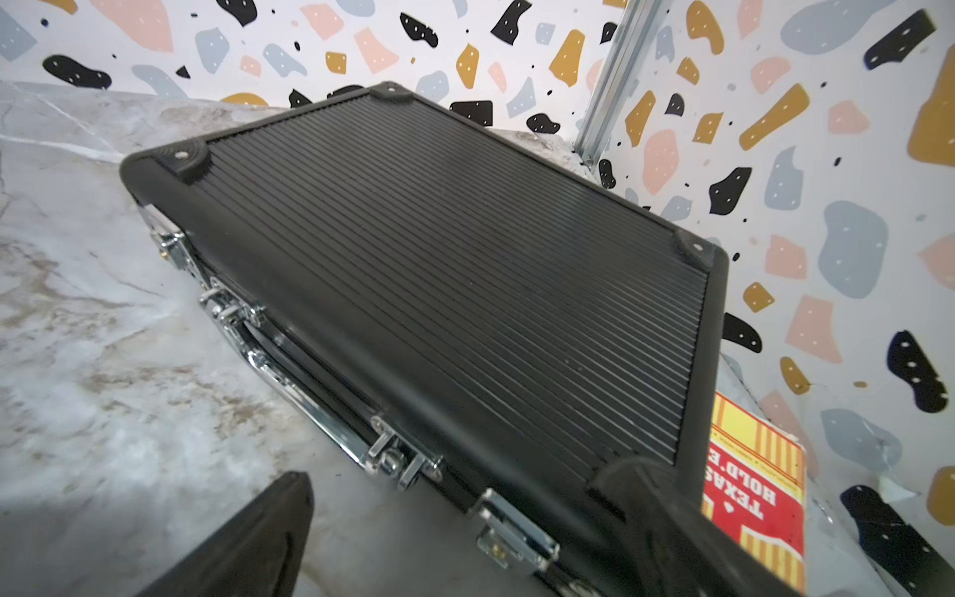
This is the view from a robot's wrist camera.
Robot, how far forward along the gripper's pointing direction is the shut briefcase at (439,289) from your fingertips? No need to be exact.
7 centimeters.

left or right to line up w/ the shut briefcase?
Left.

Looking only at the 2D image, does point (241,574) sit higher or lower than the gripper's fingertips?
Lower.

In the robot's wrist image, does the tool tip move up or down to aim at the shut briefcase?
Up.

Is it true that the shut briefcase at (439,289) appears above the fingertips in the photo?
Yes.

